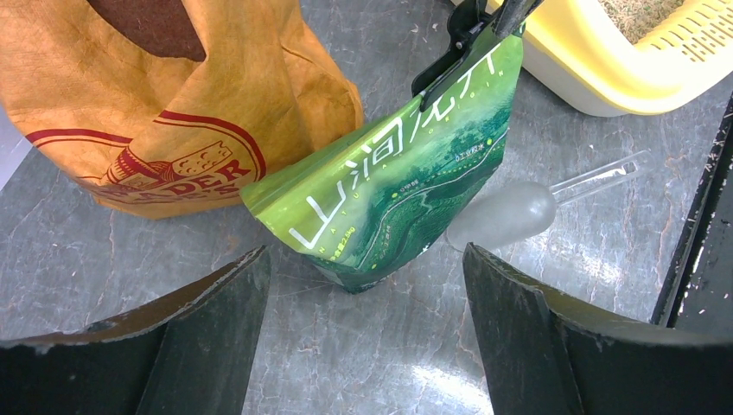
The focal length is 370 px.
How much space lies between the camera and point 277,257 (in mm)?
405

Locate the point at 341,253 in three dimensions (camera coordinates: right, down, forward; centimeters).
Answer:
(-2.0, 3.0, 24.5)

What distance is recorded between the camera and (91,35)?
24.5 centimetres

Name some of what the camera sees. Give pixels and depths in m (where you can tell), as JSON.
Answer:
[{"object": "bag", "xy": [398, 181], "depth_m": 0.268}, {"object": "clear plastic scoop", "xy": [511, 215]}]

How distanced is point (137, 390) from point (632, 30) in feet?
1.866

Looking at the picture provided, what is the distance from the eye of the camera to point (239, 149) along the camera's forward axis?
27.0 cm

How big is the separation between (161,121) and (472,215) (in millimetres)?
307

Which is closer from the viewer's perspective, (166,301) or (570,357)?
(570,357)

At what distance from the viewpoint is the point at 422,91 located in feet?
0.733

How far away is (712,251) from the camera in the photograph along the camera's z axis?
40.2cm

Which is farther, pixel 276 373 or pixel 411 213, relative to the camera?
pixel 276 373

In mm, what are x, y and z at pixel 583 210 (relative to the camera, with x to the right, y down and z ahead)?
(234, 2, 413)

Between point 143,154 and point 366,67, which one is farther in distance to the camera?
point 366,67

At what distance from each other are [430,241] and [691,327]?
0.295 m

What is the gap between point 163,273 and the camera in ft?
1.318

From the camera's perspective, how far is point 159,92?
275 millimetres

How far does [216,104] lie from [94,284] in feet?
0.997

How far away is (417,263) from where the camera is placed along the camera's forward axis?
0.403 metres
